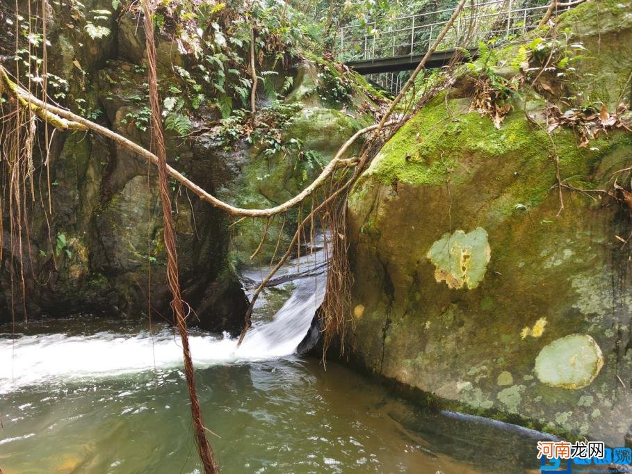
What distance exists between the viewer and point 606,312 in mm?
3184

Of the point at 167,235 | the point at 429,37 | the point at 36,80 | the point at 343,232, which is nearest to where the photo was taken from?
the point at 167,235

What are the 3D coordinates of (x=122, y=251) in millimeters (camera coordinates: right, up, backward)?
(-3396, -250, -6648)

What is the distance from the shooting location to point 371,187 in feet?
13.0

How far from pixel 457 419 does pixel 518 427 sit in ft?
1.59

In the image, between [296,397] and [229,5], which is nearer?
[296,397]

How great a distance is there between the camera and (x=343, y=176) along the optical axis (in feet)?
14.2

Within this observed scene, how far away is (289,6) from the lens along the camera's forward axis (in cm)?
949

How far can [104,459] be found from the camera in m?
2.99

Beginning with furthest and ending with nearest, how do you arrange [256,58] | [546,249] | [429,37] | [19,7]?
[429,37]
[256,58]
[19,7]
[546,249]

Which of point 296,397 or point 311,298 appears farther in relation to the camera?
point 311,298

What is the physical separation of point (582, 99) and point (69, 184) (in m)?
7.38

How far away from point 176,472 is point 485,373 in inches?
107

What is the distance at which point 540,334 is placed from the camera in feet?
10.9

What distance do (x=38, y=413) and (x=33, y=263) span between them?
3.50 metres

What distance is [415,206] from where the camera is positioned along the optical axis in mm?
3766

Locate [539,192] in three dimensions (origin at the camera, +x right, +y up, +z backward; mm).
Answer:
(2048, 412, -3473)

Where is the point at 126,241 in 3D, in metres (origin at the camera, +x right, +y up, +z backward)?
(-3.32, -0.08, -6.65)

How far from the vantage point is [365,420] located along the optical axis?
3.48 metres

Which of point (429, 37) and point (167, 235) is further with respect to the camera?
point (429, 37)

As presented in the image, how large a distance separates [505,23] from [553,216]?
36.3 feet

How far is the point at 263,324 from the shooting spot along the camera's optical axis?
5.91 m

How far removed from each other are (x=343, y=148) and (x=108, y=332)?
493 centimetres
